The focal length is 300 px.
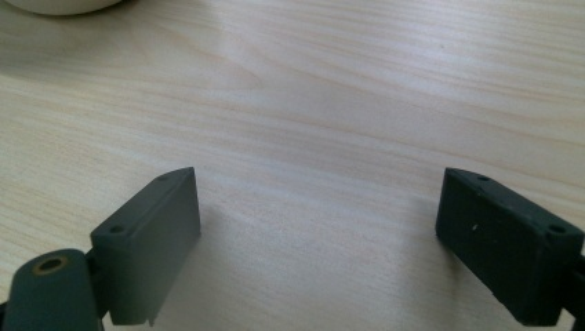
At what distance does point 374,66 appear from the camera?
0.157 meters

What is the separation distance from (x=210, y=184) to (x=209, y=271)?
36 mm

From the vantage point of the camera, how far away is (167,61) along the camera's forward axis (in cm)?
16.0

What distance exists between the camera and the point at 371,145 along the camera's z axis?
0.445 feet

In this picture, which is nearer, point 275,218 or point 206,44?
point 275,218

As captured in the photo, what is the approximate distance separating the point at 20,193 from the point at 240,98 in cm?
10.2

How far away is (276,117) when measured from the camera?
5.63 inches

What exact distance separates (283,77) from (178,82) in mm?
54

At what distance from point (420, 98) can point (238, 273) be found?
117mm

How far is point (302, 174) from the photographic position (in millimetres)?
129

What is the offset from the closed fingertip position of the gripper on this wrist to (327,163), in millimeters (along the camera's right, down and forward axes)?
(7, -7, 19)

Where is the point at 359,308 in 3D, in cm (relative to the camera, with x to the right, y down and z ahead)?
(2.4, 5.0, 10.5)

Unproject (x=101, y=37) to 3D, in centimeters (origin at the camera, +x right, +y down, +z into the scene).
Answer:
(-10.7, -7.1, 16.7)

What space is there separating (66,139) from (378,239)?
0.474 ft

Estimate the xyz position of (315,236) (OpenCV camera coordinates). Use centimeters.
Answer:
(0.9, 2.8, 11.7)

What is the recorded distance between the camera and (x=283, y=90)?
151 millimetres

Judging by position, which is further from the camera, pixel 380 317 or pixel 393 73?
pixel 393 73

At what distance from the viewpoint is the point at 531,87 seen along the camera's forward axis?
15.0cm

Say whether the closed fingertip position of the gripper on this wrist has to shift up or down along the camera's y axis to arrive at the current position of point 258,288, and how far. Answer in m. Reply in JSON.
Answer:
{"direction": "down", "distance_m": 0.038}

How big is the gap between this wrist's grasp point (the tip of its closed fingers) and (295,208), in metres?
0.017

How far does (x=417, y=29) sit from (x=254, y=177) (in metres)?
0.127

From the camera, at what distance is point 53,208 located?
122 millimetres

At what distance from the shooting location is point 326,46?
0.164 metres

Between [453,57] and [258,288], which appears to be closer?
[258,288]

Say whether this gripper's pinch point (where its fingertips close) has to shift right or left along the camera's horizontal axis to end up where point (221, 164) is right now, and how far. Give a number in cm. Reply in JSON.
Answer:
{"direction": "left", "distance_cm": 4.0}
